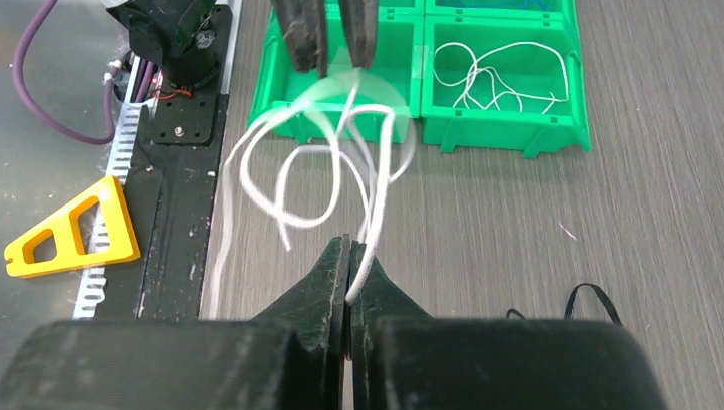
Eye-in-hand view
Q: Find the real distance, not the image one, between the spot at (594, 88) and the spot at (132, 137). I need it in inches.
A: Around 21.3 in.
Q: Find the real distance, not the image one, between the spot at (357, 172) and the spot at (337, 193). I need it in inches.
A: Around 1.3 in.
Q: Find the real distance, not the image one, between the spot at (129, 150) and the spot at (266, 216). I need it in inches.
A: Around 7.2 in.
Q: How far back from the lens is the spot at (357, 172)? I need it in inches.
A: It's 18.8 in away.
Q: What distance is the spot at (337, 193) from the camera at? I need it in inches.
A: Around 18.5 in.
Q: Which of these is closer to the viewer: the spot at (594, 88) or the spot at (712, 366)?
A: The spot at (712, 366) is closest.
